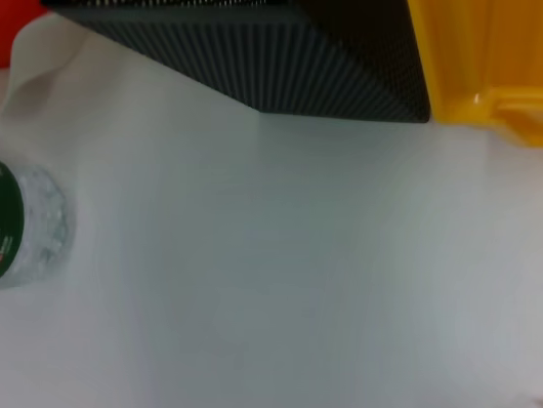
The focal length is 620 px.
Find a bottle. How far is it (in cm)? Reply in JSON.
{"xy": [12, 225], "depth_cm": 25.4}
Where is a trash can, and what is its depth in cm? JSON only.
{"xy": [525, 49], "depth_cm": 20.2}
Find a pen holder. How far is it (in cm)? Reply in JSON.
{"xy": [290, 49], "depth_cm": 15.1}
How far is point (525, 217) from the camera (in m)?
0.202
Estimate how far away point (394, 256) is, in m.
0.219
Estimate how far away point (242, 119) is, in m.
0.252
